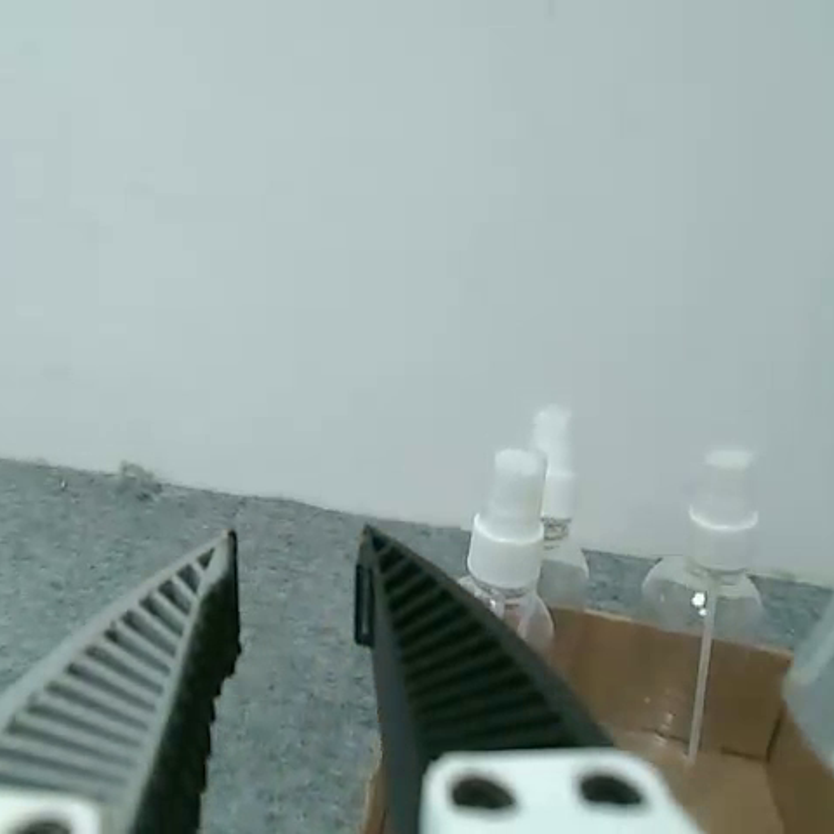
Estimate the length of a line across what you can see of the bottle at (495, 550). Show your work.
Physical size ≈ 2.3 cm
Opposite edges: (468, 552), (541, 549)
Size in pixels = √((541 − 468)² + (552 − 549)²) = 73 px
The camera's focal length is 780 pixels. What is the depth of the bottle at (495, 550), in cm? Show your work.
Distance from the camera = focal length × physical size / size in pixels = 780 × 2.3 / 73 = 24.6 cm
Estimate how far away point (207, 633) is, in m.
0.108
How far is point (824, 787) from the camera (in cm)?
28.1
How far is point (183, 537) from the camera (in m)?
0.469
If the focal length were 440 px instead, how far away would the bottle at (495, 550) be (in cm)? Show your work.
Distance from the camera = focal length × physical size / size in pixels = 440 × 2.3 / 73 = 13.9 cm
